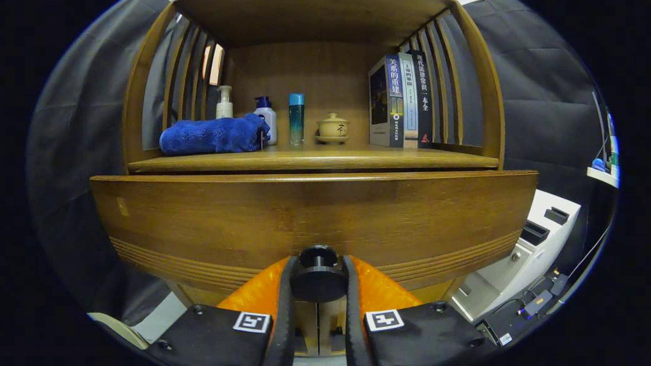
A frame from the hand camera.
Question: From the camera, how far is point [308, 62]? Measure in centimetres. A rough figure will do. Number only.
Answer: 50

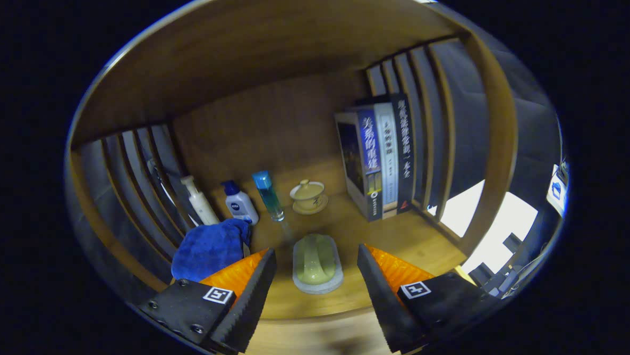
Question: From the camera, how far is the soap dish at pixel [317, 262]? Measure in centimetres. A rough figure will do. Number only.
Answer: 22

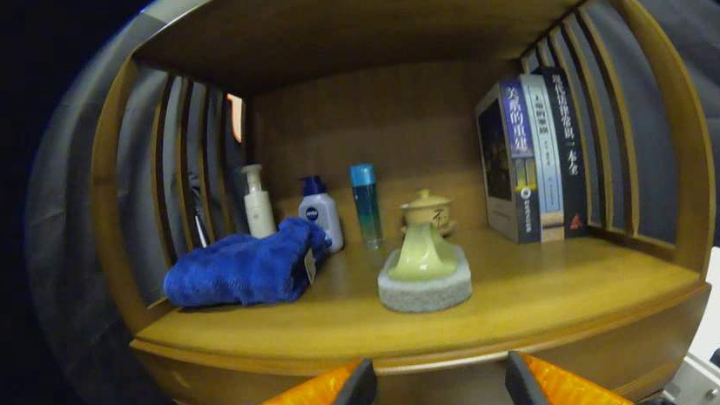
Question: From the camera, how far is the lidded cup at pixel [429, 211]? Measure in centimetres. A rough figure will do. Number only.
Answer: 41

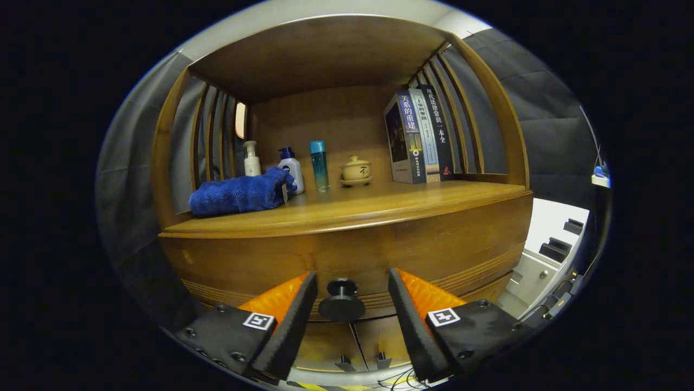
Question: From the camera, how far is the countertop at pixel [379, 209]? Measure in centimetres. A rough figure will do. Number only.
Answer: 17

